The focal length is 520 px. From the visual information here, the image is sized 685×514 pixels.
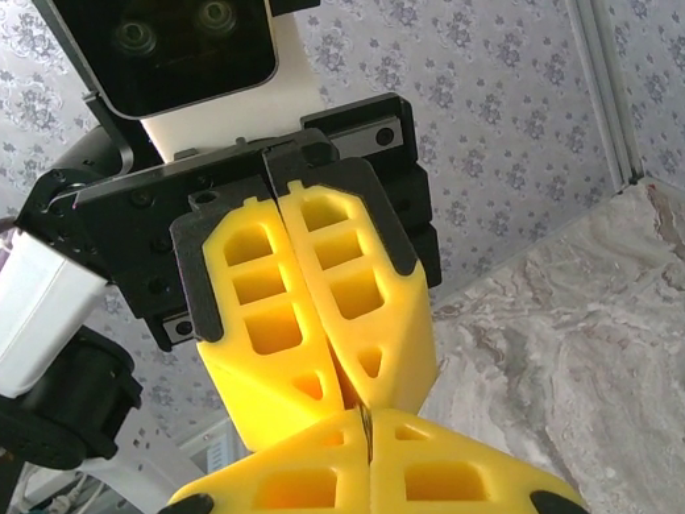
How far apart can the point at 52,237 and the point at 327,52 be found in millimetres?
500

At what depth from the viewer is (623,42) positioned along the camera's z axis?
2.320 feet

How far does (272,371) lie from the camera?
10.2cm

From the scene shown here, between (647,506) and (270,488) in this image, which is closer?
(270,488)

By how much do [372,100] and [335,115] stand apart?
0.54 inches

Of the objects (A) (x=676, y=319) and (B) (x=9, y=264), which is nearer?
(B) (x=9, y=264)

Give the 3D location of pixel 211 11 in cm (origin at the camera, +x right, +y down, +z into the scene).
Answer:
(-2.9, -5.4, 11.2)

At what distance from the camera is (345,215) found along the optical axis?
127mm

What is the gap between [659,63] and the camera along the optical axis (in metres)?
0.665

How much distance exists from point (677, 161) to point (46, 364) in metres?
0.836

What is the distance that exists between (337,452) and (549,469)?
58.4 centimetres

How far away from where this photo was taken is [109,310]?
0.780m

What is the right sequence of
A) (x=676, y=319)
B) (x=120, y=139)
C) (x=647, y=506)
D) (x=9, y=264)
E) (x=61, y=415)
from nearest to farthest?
(x=120, y=139), (x=9, y=264), (x=61, y=415), (x=647, y=506), (x=676, y=319)

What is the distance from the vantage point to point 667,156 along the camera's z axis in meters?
0.763

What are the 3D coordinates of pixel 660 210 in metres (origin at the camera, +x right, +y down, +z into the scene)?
(0.482, -0.071, 0.753)

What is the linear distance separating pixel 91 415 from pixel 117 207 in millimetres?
345

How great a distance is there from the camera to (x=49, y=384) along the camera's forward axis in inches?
16.06

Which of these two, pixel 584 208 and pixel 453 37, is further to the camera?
pixel 584 208

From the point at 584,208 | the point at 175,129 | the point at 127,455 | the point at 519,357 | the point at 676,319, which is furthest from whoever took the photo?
the point at 584,208

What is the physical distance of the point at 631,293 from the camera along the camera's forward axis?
26.62 inches

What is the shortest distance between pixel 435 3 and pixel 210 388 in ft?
2.300

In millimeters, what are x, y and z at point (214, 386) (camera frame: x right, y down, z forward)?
(-219, 222, 896)

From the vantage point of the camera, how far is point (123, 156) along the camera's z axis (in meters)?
0.226
